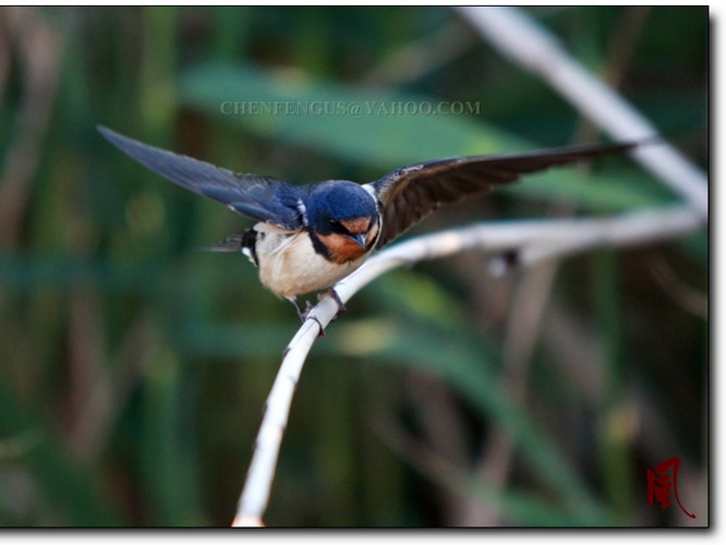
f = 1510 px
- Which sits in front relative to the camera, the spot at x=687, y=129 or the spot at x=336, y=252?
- The spot at x=336, y=252
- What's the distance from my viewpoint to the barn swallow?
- About 28.9 inches
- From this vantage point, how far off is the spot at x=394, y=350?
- About 38.8 inches
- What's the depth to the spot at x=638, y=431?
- About 42.8 inches
